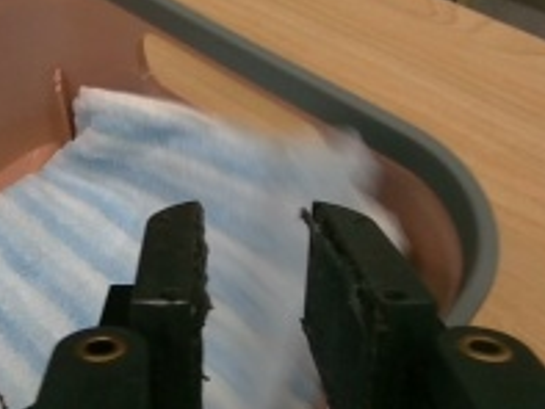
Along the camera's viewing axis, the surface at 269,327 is 19.6 centimetres out.
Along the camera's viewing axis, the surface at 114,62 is 21.9 centimetres out.
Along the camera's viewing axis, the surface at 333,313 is 9.1 centimetres out.
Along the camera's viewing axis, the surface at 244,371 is 19.3 centimetres out.
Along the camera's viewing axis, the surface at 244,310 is 20.0 centimetres out.
